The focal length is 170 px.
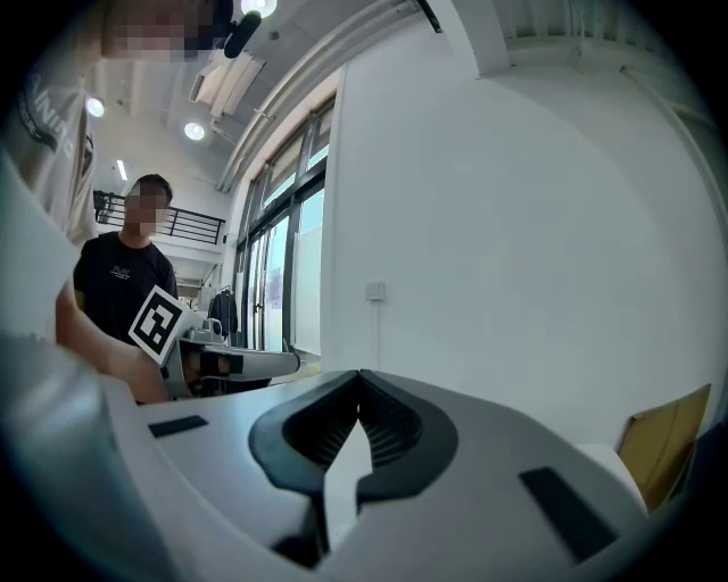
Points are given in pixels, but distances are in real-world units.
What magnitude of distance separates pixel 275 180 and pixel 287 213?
4.772 feet

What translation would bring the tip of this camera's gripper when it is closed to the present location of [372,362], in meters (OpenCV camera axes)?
(0.049, 0.285, 0.639)

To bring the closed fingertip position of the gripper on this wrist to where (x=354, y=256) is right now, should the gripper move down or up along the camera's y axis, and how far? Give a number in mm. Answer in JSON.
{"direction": "up", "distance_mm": 216}

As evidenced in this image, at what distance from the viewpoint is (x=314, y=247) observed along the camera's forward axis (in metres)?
1.69

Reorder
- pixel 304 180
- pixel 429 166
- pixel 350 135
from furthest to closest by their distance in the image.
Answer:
pixel 304 180
pixel 350 135
pixel 429 166

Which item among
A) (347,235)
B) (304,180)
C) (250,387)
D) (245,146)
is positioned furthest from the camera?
(245,146)

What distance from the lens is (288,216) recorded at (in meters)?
1.97

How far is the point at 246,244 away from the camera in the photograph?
304.7cm

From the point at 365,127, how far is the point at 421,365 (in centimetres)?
145.8

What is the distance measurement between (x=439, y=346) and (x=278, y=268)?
2118 millimetres

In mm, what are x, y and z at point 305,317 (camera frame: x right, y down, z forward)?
(-583, 299, 1663)

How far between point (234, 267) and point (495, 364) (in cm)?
478.4

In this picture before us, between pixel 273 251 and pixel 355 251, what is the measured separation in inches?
75.83

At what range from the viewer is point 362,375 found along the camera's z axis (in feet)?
0.32

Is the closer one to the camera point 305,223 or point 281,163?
point 305,223

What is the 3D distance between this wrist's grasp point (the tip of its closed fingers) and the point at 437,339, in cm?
57.1

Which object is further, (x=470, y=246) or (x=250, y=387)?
(x=470, y=246)

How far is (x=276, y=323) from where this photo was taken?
1982 millimetres

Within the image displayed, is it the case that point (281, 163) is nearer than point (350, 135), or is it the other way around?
point (350, 135)

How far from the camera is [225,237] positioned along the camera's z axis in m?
3.56

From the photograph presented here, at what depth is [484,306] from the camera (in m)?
0.50

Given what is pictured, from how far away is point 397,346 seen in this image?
0.68m

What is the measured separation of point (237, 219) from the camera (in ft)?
12.03

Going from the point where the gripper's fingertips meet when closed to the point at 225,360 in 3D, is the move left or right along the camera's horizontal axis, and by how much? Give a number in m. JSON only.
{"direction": "left", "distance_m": 0.125}

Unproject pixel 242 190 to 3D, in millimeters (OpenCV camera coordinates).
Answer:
(-3284, -2667, 3740)

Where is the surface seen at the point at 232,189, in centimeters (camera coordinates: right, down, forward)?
(-394.2, -298.5, 400.9)

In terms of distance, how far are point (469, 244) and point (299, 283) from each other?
5.388 feet
